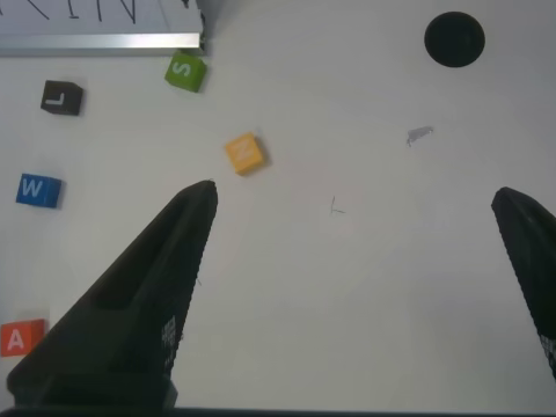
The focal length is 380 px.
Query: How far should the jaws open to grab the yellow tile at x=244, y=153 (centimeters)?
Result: Approximately 3.4 centimeters
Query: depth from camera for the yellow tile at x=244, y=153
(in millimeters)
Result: Approximately 350 millimeters
